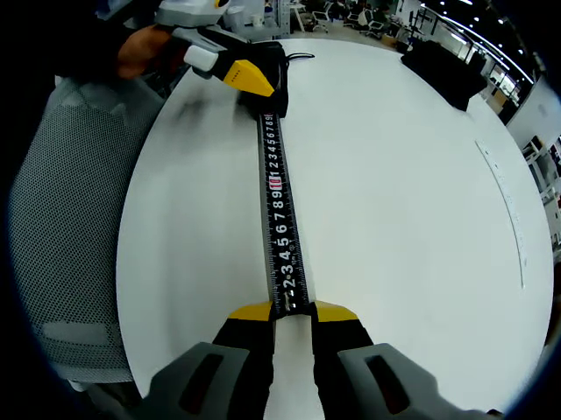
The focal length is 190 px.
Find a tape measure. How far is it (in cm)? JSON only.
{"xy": [285, 262], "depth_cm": 12.2}
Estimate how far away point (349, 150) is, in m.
0.18
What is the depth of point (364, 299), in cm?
12.4
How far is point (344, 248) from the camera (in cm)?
14.0
